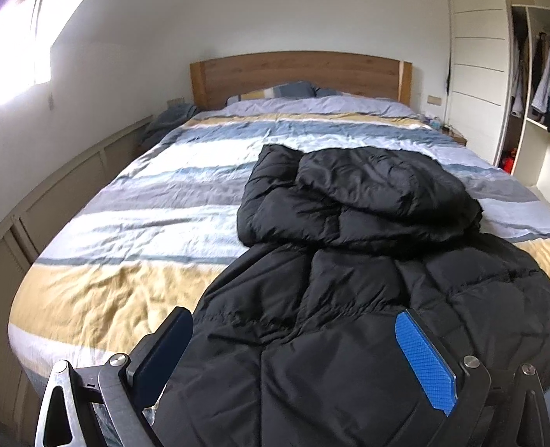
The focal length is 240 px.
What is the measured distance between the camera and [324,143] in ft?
2.877

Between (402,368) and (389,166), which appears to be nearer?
(402,368)

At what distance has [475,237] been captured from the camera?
1.032 ft

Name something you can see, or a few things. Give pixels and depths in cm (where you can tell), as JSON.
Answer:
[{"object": "low panelled wall", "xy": [56, 193]}, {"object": "striped bed", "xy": [141, 224], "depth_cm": 48.3}, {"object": "wooden headboard", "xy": [297, 76], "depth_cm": 167.1}, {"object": "black puffer jacket", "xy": [352, 271], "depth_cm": 25.9}]

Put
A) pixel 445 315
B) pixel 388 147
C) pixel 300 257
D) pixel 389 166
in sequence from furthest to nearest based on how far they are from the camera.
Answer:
pixel 388 147
pixel 389 166
pixel 300 257
pixel 445 315

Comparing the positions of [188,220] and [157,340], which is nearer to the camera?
[157,340]

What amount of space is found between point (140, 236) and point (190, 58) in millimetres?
1873

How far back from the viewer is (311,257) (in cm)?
30.7

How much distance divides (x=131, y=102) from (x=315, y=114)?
143.5cm

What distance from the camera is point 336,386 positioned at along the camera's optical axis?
0.489 feet

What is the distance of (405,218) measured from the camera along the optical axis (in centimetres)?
27.9

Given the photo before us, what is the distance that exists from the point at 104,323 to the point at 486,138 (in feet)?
7.764

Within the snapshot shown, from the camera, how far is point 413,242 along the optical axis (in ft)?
0.916

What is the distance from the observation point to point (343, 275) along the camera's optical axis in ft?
0.835

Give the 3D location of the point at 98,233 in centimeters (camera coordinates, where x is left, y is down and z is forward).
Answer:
(42.6, 1.6, 46.3)

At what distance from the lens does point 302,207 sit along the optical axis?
0.347 m

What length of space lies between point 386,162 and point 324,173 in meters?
0.107

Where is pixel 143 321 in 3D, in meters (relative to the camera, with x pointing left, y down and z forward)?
(0.200, 0.142, 0.298)
